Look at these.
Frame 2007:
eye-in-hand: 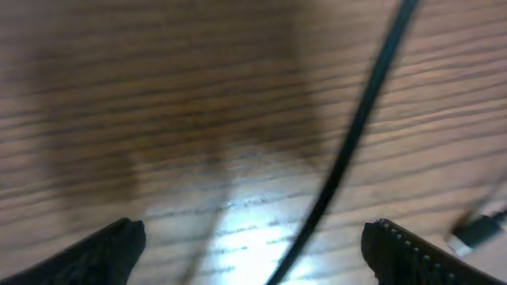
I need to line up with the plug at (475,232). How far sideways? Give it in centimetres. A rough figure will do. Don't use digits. Thirteen centimetres right.
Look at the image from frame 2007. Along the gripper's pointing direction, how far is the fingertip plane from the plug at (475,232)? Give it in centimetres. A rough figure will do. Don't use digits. Four centimetres.
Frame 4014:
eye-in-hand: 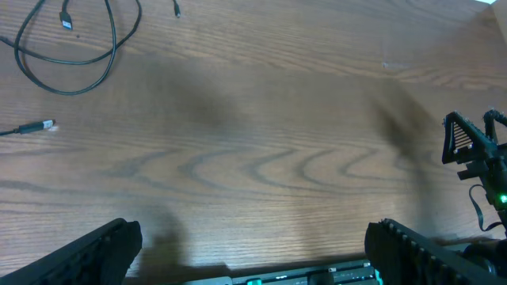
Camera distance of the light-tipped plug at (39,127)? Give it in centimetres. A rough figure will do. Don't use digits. Thirty-eight centimetres.
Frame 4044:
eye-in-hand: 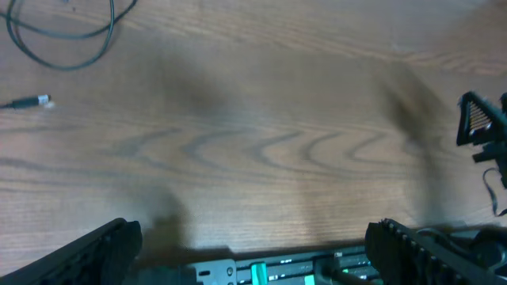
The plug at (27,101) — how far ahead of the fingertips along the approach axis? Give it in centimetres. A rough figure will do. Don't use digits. Twenty-eight centimetres.
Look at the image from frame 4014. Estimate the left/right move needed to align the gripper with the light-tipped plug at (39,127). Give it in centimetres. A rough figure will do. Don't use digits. Thirty-three centimetres left.
